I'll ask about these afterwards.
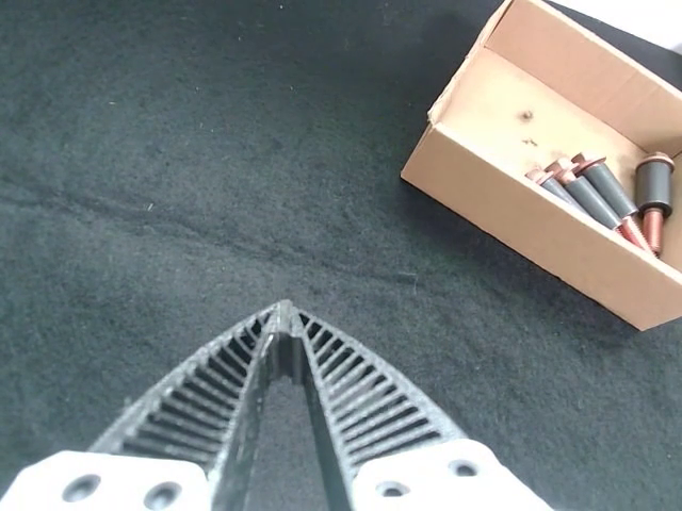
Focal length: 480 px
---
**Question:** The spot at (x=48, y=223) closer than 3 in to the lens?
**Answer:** no

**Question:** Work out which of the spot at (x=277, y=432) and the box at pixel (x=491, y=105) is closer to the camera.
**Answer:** the spot at (x=277, y=432)

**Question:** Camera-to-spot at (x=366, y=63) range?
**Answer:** 11 in

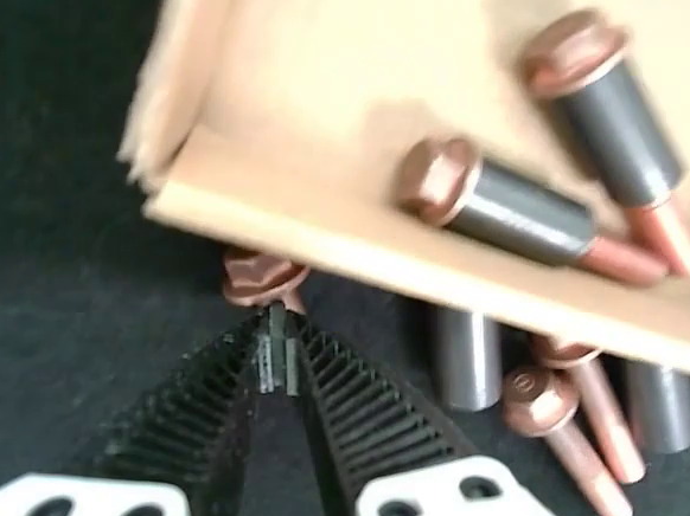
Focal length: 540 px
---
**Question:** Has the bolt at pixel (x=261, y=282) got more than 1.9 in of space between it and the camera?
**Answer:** yes

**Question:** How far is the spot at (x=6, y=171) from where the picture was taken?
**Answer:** 4 in

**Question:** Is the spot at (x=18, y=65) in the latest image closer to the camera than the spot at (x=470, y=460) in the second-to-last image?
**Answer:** no

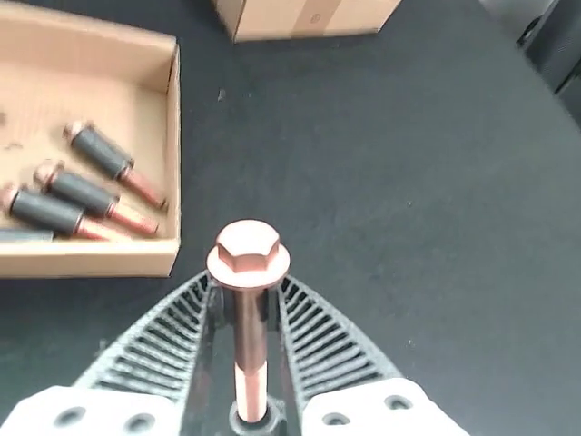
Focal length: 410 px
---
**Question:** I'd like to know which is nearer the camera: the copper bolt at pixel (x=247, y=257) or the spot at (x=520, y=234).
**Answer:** the copper bolt at pixel (x=247, y=257)

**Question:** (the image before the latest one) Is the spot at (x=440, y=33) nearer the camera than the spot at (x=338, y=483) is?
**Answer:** no

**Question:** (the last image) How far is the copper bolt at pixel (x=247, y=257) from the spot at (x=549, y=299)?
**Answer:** 14 in

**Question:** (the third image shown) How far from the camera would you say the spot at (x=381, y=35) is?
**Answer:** 17 in

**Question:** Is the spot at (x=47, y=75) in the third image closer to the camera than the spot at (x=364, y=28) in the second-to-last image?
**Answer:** no

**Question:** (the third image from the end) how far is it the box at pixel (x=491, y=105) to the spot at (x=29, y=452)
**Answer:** 11 in

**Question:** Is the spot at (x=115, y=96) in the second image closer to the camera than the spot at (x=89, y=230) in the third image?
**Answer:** yes

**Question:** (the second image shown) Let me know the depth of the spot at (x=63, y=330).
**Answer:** 5 in

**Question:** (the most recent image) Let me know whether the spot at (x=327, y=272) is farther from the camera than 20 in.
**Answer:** no

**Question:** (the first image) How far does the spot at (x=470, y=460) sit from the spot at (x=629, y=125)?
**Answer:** 12 in

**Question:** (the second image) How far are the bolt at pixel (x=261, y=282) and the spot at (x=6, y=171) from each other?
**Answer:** 2 in

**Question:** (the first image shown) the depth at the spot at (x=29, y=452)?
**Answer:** 6 in

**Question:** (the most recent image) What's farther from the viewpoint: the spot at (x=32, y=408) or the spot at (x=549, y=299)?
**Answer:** the spot at (x=549, y=299)

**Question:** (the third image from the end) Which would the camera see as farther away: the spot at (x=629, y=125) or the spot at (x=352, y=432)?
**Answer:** the spot at (x=629, y=125)

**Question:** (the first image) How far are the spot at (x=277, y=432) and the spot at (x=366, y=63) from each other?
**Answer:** 8 in

